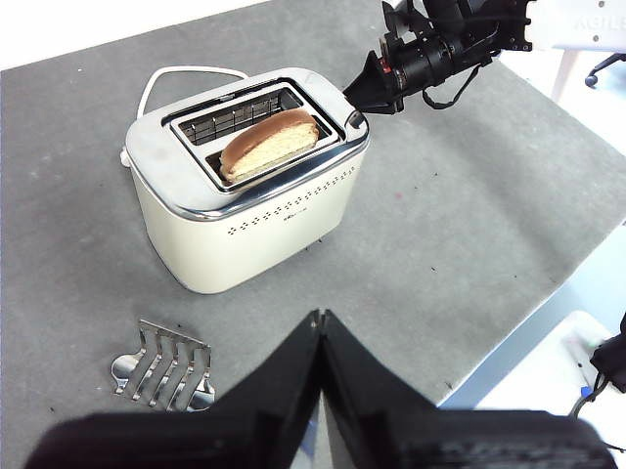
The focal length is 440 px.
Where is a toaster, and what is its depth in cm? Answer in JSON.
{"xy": [218, 232], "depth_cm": 42.2}
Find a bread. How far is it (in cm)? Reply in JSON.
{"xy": [286, 134], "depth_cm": 42.8}
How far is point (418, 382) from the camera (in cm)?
53.4
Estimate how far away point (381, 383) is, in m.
0.087
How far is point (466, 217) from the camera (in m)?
0.695
